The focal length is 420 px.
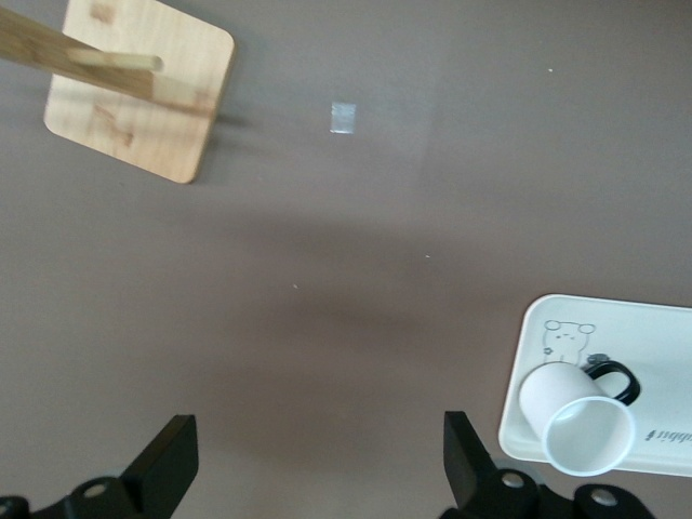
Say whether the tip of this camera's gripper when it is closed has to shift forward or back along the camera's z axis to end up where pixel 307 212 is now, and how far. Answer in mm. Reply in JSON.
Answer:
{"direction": "forward", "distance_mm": 290}

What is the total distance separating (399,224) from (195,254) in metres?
0.229

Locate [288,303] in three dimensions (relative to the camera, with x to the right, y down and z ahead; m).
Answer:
(-0.070, 0.045, 0.479)

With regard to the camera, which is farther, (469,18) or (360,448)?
(360,448)

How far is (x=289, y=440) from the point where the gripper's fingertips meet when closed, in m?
0.397

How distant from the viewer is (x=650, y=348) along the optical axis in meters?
0.490

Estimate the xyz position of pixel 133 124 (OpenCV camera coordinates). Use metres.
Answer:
(-0.221, -0.143, 0.425)

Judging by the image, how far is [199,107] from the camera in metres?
0.420

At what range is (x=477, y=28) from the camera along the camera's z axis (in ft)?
1.344

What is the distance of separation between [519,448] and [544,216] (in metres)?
0.289

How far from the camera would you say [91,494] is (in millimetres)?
101

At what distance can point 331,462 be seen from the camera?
0.530 metres

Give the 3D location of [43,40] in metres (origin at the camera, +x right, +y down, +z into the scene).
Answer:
(-0.196, -0.144, 0.267)

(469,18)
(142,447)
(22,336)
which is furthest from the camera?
(142,447)

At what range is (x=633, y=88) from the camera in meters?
0.422

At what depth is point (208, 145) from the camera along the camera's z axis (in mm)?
438

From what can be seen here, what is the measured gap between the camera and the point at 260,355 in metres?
0.495

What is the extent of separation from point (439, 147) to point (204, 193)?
0.254 meters

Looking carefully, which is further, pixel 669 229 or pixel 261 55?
pixel 669 229

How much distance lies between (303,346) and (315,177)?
0.639 ft

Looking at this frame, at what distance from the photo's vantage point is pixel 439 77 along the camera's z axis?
421mm

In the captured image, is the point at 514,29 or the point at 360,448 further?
the point at 360,448

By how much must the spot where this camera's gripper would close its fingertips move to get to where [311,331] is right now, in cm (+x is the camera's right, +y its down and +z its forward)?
(-3.3, 1.6, 32.3)

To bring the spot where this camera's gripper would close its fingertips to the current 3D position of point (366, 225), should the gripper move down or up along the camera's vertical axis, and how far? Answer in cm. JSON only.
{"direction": "up", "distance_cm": 10.4}

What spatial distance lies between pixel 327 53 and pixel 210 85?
121mm

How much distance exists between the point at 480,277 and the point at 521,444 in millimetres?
226

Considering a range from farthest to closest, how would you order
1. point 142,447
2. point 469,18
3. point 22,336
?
point 142,447 > point 22,336 > point 469,18
